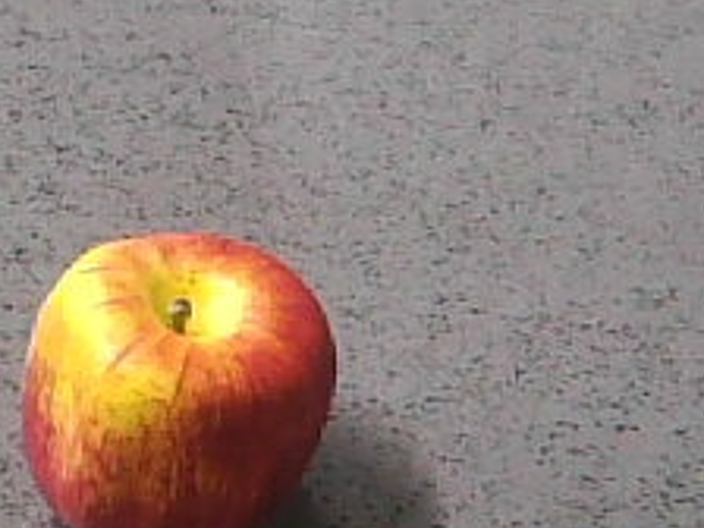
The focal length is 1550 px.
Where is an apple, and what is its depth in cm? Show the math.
Position in the image: (180, 378)
Edge pixels: (23, 394), (331, 394)
Span in the image = 331 - 23 = 308 px
True span ≈ 7.0 cm
Depth = focal length * true span / span in the image = 1550 * 7.0 / 308 = 35.2 cm
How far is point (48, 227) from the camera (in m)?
0.462
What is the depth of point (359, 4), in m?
0.578
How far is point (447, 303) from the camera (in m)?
0.449
